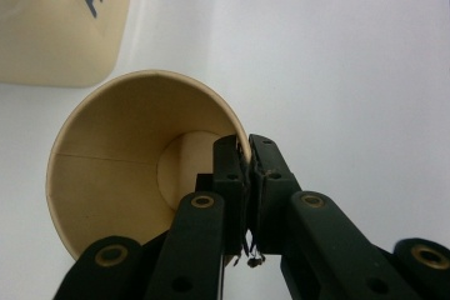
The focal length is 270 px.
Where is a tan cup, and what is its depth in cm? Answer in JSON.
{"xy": [143, 128], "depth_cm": 16.2}
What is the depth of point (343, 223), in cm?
6.6
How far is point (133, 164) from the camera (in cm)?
17.2
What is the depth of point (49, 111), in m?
0.209
